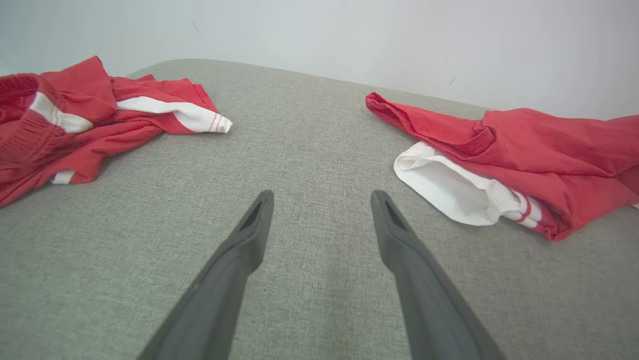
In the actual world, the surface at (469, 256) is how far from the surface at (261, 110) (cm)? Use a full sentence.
The actual distance between the surface at (469, 256) and the surface at (261, 110) is close to 25.4 centimeters.
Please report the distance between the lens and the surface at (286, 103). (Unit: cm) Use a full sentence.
The camera sees the surface at (286, 103) at a depth of 30.5 centimeters.
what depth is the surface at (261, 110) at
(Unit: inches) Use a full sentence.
Along the camera's viewing axis, the surface at (261, 110) is 11.2 inches out.
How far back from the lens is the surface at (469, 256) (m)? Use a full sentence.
Looking through the camera, the surface at (469, 256) is about 0.180 meters away.
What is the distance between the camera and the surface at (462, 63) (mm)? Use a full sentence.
The z-distance from the camera to the surface at (462, 63) is 550 millimeters.
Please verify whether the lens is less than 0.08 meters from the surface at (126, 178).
No
